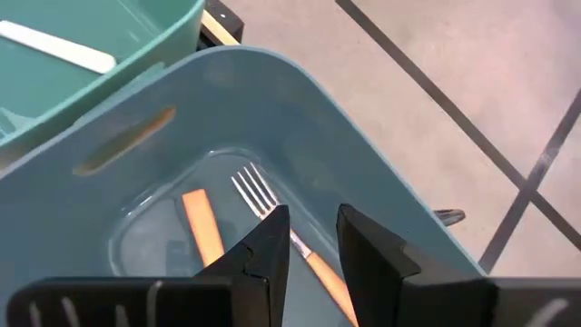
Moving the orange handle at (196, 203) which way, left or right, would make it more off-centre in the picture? left
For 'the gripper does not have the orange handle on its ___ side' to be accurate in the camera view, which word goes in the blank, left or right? right
